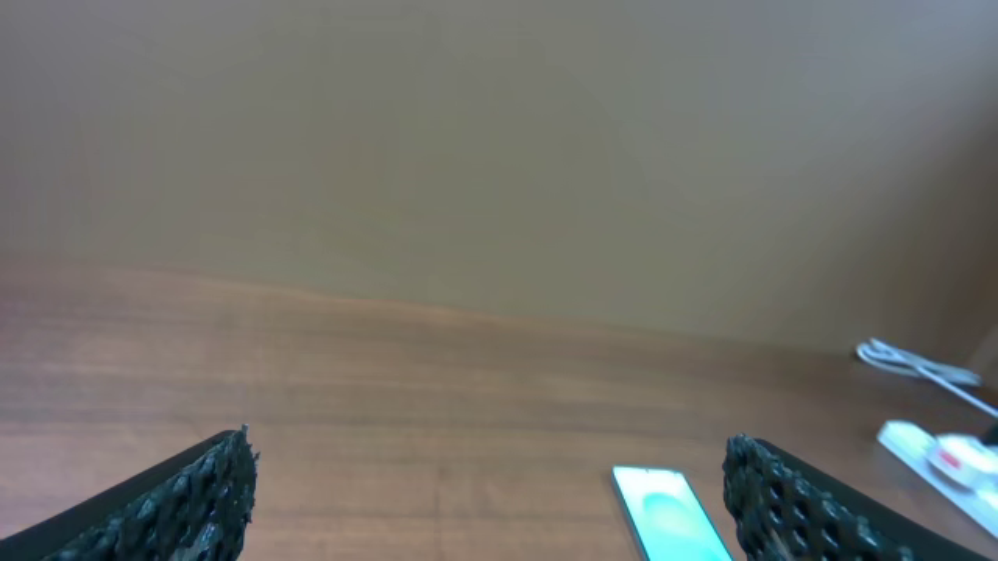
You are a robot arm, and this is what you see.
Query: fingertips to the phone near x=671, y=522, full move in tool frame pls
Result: right: 5.2 inches, down: 10.5 inches, forward: 7.8 inches
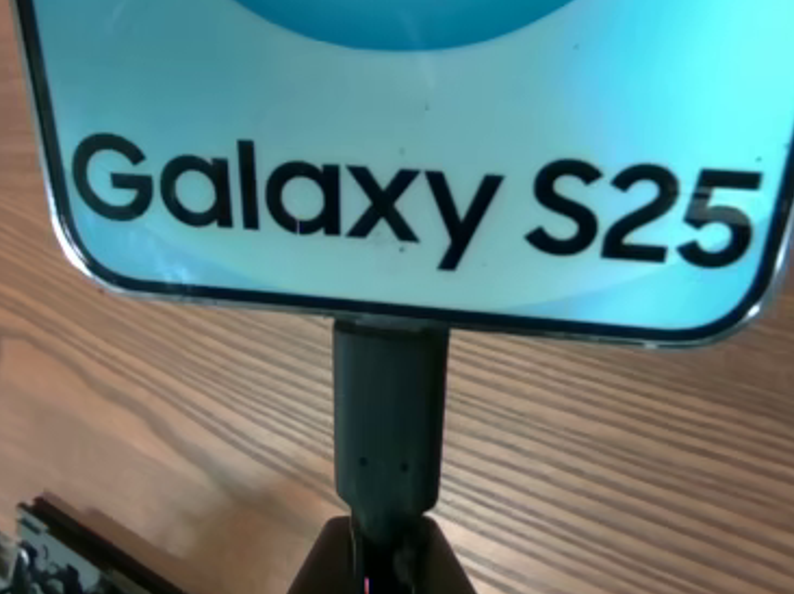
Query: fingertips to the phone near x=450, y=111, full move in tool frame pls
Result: right: 0.2 inches, up: 2.4 inches, back: 0.4 inches
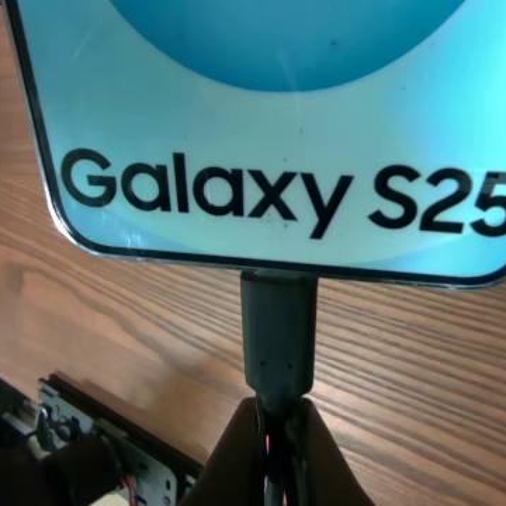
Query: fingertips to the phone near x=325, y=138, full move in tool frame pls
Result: right: 0.3 inches, up: 2.4 inches, back: 0.5 inches
